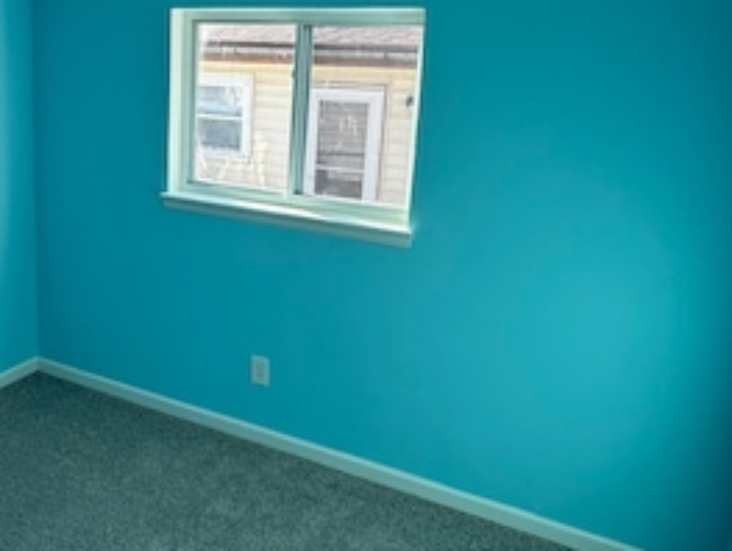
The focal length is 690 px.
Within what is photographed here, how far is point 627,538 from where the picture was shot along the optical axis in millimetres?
2584

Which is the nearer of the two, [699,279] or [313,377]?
[699,279]

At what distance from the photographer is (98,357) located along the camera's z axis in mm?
3191

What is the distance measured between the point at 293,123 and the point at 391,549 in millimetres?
1594

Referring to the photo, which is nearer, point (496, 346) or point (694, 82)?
point (694, 82)

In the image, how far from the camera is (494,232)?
245 cm

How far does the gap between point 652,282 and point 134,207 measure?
6.57 feet

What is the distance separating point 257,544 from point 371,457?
621 millimetres

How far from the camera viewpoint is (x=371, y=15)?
247 cm

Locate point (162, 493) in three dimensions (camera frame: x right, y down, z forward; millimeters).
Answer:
(-786, 803, 2553)

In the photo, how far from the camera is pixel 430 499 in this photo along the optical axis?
2.78 metres

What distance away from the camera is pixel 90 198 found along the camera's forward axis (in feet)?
9.79

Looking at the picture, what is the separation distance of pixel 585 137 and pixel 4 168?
241 centimetres

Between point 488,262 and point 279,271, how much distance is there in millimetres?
816

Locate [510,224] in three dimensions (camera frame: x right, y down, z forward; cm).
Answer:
(45, -19, 242)

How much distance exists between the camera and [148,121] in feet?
9.14

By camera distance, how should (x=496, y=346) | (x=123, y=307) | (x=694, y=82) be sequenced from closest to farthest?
(x=694, y=82) → (x=496, y=346) → (x=123, y=307)

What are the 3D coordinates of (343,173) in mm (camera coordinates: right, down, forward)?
(-118, -419, 2729)

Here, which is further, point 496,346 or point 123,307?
point 123,307

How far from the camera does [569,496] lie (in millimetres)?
2610

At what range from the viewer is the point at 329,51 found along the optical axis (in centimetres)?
263

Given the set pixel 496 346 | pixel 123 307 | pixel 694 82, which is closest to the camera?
pixel 694 82

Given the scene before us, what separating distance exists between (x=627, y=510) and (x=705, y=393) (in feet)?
1.59
